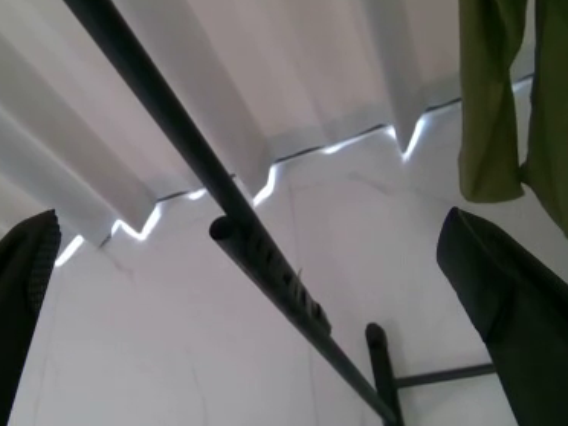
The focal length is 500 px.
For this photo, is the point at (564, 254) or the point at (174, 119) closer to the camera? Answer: The point at (174, 119) is in front.
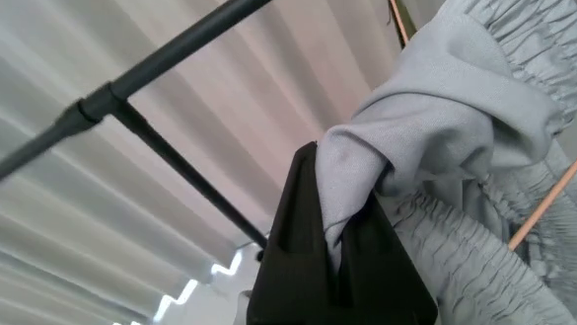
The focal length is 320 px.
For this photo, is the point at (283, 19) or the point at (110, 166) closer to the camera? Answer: The point at (283, 19) is in front.
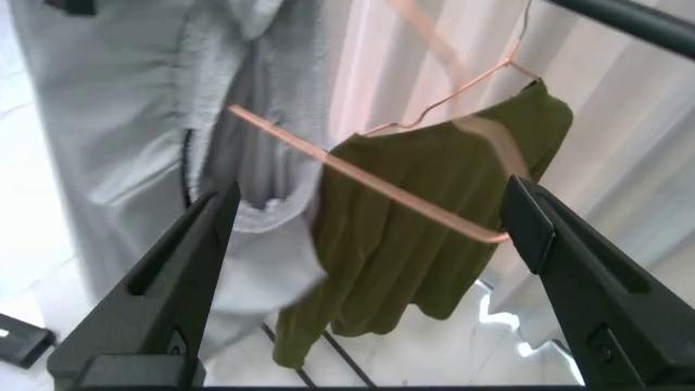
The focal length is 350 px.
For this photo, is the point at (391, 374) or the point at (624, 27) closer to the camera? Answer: The point at (624, 27) is in front.
